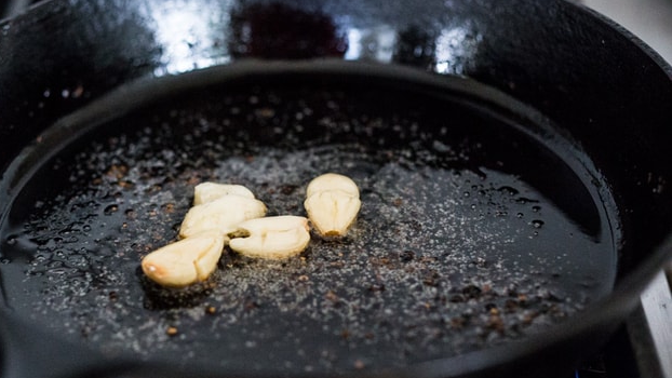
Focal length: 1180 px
What's the biggest dimension of the sliced garlic @ (220, 215)?
[1] 7 millimeters
[2] 60 millimeters
[3] 29 millimeters
[4] 14 millimeters
=> 3
What's the z-distance of the sliced garlic @ (220, 215) from the camera?
[1] 394 millimeters
[2] 201 millimeters
=> 1
